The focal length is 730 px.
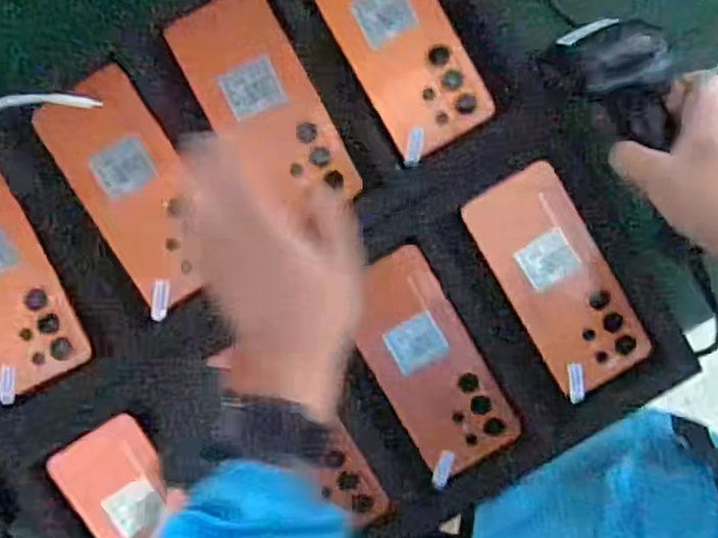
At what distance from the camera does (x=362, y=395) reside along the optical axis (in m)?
0.557

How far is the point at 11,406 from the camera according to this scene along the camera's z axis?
550 millimetres

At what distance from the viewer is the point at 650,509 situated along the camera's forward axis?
1.597 ft

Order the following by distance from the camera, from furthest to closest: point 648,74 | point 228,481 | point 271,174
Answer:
1. point 271,174
2. point 648,74
3. point 228,481

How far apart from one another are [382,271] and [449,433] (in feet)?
0.443

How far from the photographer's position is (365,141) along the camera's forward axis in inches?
21.08

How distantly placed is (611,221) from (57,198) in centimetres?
41.3

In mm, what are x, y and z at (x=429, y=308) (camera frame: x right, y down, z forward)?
(54, 30, 553)

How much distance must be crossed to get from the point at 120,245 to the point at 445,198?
0.243 m

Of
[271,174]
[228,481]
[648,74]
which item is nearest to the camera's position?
[228,481]

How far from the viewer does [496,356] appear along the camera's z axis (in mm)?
558

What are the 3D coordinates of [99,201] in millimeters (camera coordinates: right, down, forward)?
(-190, -50, 537)

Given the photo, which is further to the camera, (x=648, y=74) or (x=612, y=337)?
(x=612, y=337)

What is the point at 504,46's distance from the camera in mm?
523

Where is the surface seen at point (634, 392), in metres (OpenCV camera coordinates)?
(0.211, 0.094, 0.558)

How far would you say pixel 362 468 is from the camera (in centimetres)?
55.8

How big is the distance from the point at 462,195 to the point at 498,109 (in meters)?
0.068

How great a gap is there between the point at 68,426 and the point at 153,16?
1.012 ft

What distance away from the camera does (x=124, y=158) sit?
533mm

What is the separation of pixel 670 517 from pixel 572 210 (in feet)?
0.721

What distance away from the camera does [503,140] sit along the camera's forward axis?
1.755 feet

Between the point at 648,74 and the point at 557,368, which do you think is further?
the point at 557,368
